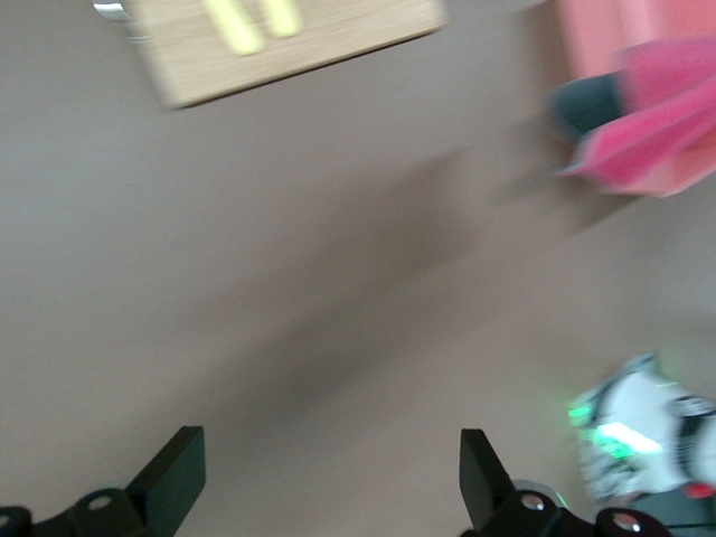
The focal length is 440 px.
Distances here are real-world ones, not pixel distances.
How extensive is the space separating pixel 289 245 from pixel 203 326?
0.432 ft

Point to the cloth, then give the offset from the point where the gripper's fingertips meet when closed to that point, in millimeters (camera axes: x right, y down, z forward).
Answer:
(660, 134), offset (252, -174, 183)

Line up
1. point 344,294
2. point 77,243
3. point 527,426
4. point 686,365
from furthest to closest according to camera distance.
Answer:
point 686,365
point 527,426
point 344,294
point 77,243

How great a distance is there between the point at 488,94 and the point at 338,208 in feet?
0.885

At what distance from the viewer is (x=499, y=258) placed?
2.073 ft

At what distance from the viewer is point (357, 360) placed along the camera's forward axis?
1.835 feet

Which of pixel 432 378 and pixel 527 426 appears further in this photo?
pixel 527 426

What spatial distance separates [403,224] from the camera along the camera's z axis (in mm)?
563

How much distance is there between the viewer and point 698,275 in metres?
0.830

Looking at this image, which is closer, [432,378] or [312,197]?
[312,197]

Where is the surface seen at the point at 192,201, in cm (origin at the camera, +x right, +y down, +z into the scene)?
(-18.0, -7.6, 46.1)

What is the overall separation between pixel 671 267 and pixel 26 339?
38.50 inches

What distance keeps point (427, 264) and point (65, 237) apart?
413mm

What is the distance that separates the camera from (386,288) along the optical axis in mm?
564

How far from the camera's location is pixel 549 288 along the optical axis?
2.227 feet

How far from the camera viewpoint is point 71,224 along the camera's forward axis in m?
0.420

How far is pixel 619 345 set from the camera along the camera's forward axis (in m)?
0.761

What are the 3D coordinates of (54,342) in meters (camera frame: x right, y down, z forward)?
(-0.304, 0.069, 0.426)
